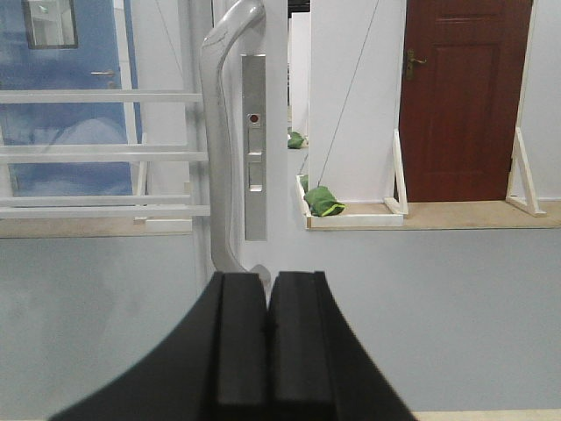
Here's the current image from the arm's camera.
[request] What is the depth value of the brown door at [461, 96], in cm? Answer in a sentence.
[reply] From the viewpoint of this photo, the brown door at [461, 96] is 299.6 centimeters away.
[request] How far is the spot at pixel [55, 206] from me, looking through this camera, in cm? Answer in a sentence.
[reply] From where the picture was taken, the spot at pixel [55, 206] is about 53.4 centimeters away.
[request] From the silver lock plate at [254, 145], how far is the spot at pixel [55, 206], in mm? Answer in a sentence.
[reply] The real-world distance between the silver lock plate at [254, 145] and the spot at pixel [55, 206] is approximately 261 millimeters.
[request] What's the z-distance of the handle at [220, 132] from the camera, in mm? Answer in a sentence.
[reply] The estimated depth of the handle at [220, 132] from the camera is 463 millimeters.
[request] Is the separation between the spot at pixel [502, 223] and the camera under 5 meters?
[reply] yes
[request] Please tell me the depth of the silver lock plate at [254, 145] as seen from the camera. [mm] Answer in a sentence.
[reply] The estimated depth of the silver lock plate at [254, 145] from the camera is 484 millimeters.
